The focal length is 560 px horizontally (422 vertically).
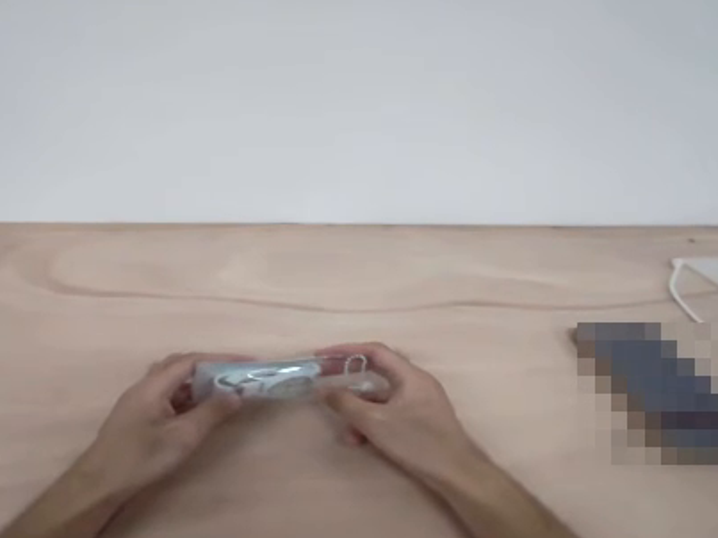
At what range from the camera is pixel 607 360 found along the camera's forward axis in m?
0.538

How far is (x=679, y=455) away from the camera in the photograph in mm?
437

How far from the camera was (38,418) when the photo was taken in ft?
1.246

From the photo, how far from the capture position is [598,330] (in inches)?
21.95

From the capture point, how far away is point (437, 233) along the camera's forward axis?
709 millimetres

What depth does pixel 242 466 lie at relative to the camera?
36.6cm

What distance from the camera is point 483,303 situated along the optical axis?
1.892 feet

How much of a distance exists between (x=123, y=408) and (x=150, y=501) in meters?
0.076

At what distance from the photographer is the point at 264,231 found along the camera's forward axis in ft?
2.137

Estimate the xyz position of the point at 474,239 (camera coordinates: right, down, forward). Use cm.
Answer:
(13.4, -4.7, 70.2)

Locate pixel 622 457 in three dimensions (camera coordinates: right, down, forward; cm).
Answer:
(18.4, 17.7, 43.2)

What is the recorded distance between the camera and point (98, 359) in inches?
17.22

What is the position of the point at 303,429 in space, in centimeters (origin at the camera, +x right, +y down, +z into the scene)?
(-4.2, 15.4, 40.7)
